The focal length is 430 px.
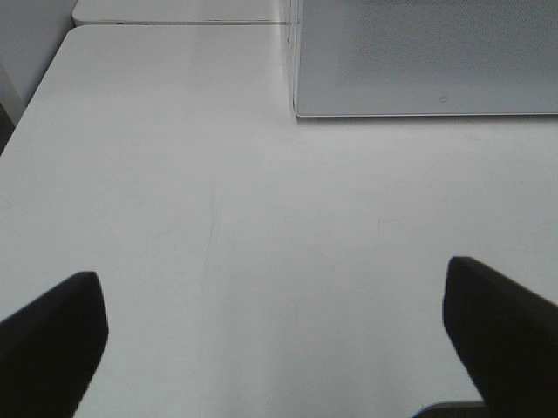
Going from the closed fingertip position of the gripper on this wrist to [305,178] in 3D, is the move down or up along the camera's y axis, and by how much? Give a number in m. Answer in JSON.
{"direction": "up", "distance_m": 0.045}

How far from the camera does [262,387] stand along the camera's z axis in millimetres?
342

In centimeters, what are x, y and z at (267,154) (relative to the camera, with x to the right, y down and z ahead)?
(-1.2, -4.2, 50.8)

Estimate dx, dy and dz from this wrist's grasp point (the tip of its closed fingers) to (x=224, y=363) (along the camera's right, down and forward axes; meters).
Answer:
(-0.043, 0.110, 0.233)

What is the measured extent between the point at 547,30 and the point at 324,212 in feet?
0.988

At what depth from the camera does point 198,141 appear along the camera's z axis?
1.711ft

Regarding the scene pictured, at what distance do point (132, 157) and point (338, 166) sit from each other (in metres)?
0.240

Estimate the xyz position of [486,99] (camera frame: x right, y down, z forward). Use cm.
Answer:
(25.1, -10.8, 52.0)

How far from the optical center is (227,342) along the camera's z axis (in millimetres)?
365

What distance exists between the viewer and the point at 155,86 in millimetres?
591

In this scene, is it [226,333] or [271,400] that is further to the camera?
[226,333]

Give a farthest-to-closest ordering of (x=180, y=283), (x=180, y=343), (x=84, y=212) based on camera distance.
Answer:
(x=84, y=212) > (x=180, y=283) > (x=180, y=343)

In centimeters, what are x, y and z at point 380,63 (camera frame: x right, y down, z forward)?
(11.4, -14.1, 47.8)

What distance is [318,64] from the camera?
0.473m

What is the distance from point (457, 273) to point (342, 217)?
1.101 ft

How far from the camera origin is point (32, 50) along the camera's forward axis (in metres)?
0.588

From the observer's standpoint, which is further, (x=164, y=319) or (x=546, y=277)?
(x=546, y=277)

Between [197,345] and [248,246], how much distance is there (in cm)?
10.5

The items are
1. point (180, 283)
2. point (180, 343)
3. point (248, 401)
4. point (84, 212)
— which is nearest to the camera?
point (248, 401)

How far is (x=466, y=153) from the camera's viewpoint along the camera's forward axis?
50.8 cm

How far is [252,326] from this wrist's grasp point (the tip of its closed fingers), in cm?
26.8

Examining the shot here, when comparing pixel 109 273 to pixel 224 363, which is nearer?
pixel 224 363

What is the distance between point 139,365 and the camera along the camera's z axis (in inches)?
13.89

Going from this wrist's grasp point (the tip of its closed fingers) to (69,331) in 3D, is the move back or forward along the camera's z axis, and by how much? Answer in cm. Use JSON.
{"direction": "back", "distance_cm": 1.9}

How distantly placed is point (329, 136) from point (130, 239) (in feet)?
0.849

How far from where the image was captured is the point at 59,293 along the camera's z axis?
0.102m
